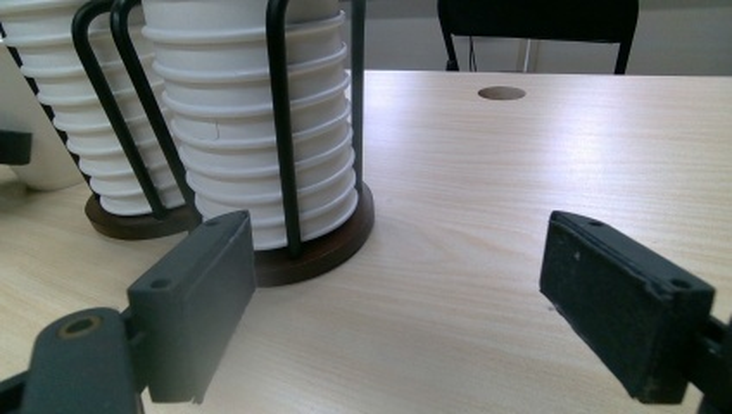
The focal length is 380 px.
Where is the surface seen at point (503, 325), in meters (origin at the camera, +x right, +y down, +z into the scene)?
(0.058, 0.050, 0.158)

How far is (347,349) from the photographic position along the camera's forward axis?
15.4cm

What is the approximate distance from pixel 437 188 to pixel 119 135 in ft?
0.619

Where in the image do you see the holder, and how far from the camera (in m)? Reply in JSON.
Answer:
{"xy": [285, 149], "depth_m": 0.154}

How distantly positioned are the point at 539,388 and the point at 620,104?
0.326 meters

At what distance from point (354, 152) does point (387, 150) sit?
106 millimetres

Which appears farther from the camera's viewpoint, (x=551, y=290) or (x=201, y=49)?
(x=201, y=49)

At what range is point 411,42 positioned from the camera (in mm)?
1523

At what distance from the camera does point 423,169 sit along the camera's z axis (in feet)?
0.904

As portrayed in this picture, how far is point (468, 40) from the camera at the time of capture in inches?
56.04

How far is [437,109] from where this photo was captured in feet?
1.241

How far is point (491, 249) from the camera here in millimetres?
198

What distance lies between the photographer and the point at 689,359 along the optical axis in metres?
0.066

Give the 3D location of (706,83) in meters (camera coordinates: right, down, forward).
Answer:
(0.347, -0.125, 0.379)

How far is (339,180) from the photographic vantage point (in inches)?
7.48

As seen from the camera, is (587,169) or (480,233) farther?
(587,169)

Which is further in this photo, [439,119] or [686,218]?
[439,119]

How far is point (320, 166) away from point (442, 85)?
12.58 inches
